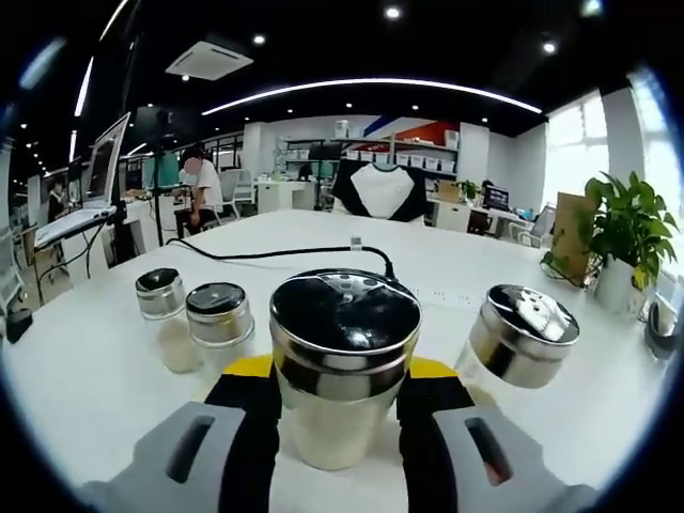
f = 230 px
Question: The steel shaker lid seen at <338, 309> less wide than 3 cm?
Answer: No.

